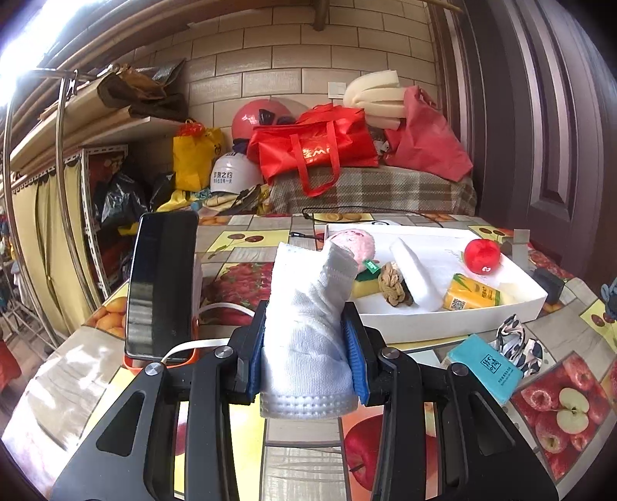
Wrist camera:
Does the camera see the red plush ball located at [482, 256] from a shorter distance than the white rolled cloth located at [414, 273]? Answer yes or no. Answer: no
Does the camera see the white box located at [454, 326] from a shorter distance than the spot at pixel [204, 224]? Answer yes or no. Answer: yes
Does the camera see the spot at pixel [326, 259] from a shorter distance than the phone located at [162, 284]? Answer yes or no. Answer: yes
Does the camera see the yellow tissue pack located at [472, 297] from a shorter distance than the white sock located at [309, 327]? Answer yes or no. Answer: no
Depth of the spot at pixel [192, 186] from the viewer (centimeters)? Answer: Estimated at 81.4 centimeters.
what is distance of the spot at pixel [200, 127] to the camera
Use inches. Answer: Roughly 28.6 inches from the viewpoint.
